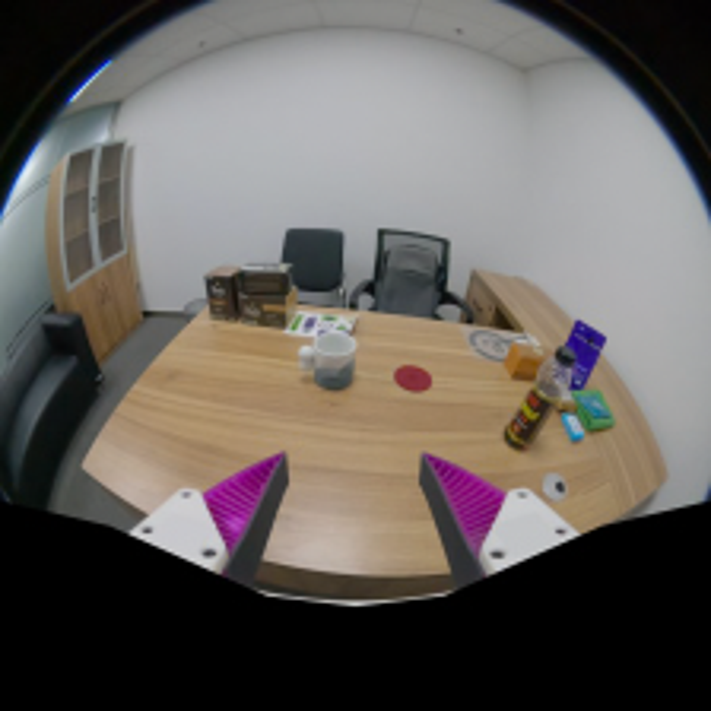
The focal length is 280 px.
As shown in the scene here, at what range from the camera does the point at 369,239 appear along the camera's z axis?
5.896 ft

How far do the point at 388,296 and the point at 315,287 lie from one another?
0.49 metres

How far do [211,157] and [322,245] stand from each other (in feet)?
3.90

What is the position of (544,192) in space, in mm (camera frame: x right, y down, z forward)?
(1213, -1050, 1232)

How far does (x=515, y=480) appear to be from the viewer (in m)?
0.42

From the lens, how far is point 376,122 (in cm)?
131.6

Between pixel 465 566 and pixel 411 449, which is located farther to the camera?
pixel 411 449

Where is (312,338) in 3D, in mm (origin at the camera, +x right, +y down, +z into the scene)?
(-121, -43, 744)

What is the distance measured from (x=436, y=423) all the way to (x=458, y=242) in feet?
5.37

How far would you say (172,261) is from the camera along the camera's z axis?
188.2 centimetres

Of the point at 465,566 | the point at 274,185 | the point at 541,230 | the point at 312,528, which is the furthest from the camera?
the point at 274,185

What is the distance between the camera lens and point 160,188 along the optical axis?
1505 millimetres

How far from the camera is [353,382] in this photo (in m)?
0.61

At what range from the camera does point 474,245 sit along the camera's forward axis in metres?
1.75

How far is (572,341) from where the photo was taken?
0.61 metres

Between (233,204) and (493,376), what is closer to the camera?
(493,376)

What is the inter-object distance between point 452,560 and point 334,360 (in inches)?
18.59

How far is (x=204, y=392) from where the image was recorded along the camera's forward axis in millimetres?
536

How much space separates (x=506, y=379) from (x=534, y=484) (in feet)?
1.07

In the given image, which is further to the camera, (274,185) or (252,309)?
(274,185)

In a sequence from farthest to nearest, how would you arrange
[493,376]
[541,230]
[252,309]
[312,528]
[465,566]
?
[541,230] > [252,309] > [493,376] > [312,528] > [465,566]

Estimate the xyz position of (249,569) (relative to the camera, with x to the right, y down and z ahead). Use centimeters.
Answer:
(-3.7, 7.4, 6.7)

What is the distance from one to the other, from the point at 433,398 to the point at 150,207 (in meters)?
2.56
